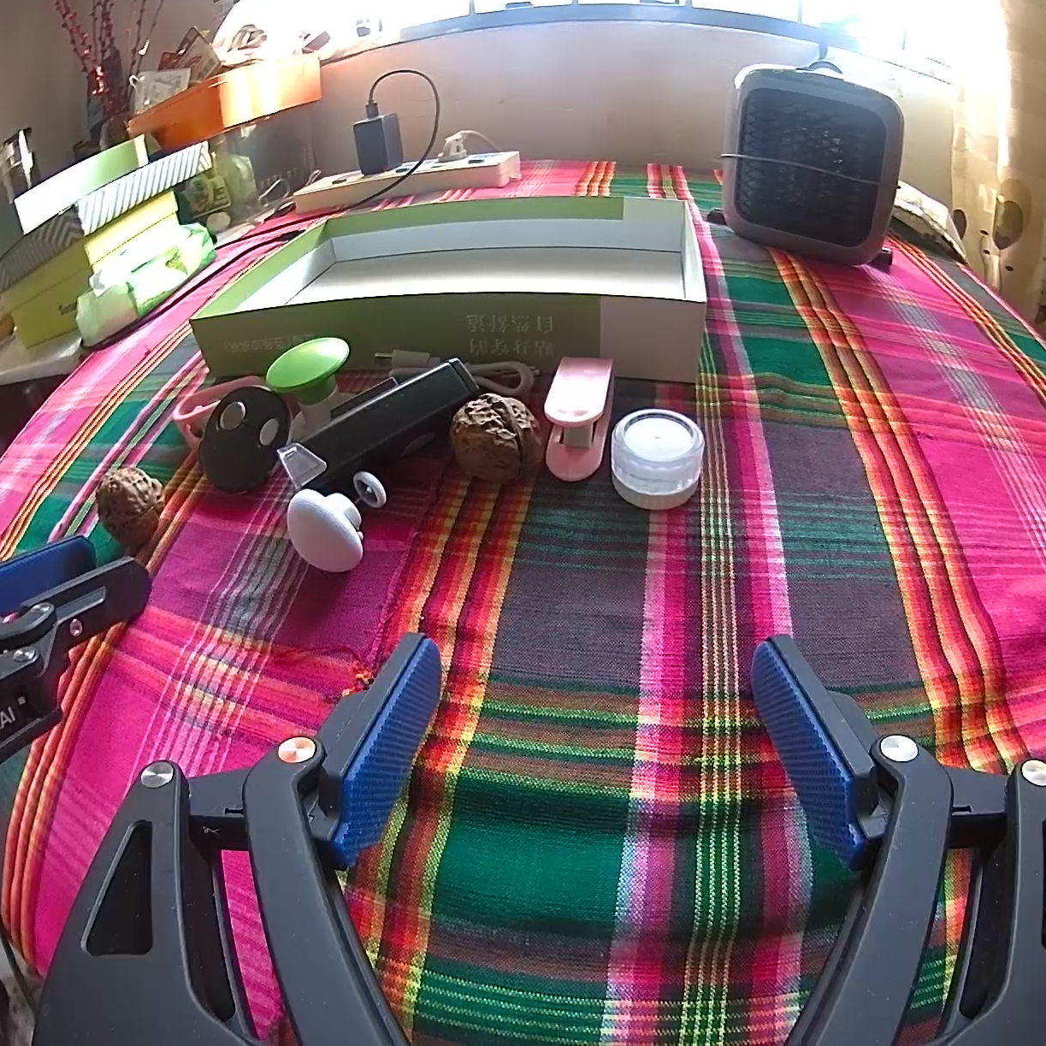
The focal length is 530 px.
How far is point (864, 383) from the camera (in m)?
0.204
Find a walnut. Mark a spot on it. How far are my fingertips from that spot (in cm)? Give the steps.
Where the fingertips would meet: at (596, 653), depth: about 12.9 cm
Walnut: at (493, 434), depth: about 14.8 cm
Ahead = object depth - fingertip depth = 14.8 - 12.9 = 1.9 cm
Right of the fingertips: about -2.9 cm
Down from the fingertips: about -5.8 cm
Straight-line distance = sqrt(ahead^2 + right^2 + down^2) = sqrt(1.9^2 + (-2.9)^2 + (-5.8)^2) = 6.8 cm
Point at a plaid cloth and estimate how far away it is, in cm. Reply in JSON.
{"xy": [593, 862], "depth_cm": 9.0}
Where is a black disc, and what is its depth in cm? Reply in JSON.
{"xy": [246, 430], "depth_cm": 15.9}
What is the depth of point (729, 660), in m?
0.123
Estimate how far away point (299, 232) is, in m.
0.377
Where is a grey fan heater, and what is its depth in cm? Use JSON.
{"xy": [812, 148], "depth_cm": 25.1}
